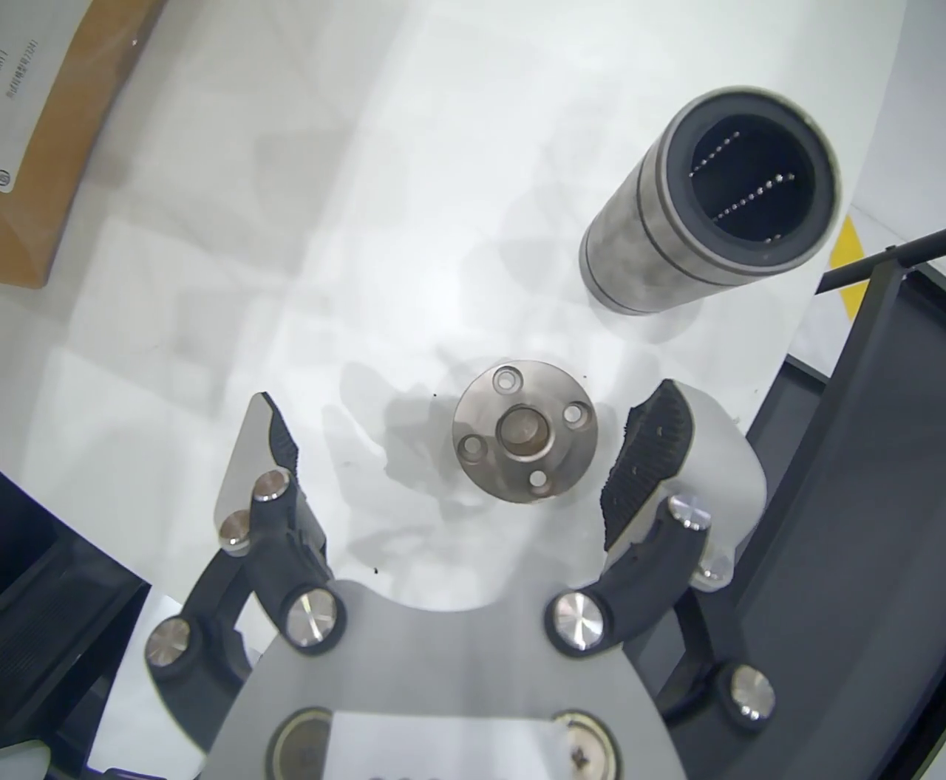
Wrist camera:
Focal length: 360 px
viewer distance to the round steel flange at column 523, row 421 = 14 cm
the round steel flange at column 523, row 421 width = 6 cm
